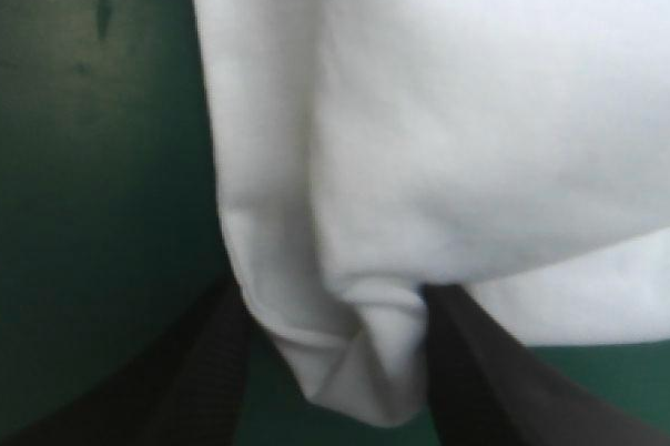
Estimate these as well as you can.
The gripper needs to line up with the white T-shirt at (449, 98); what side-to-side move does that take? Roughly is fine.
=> Right 18 mm.
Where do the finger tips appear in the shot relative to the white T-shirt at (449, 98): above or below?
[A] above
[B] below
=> B
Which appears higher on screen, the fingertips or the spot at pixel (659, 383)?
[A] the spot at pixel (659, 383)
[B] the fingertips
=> B
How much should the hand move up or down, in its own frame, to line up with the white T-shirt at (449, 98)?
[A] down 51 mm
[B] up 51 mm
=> B
